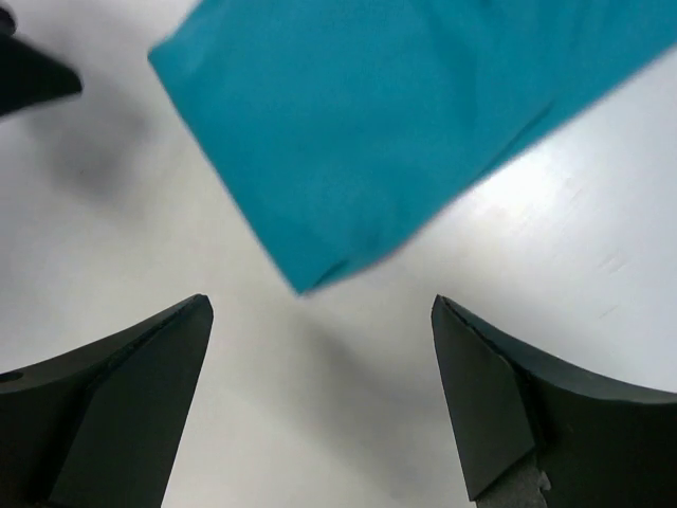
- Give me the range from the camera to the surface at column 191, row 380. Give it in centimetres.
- roughly 13.0 cm
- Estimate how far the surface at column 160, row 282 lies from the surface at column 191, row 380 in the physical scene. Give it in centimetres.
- roughly 17.2 cm
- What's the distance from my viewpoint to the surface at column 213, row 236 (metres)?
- roughly 0.269 m
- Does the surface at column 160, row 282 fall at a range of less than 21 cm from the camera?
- no
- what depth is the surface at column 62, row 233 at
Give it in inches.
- roughly 12.0 in
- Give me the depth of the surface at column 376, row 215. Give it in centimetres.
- roughly 21.8 cm
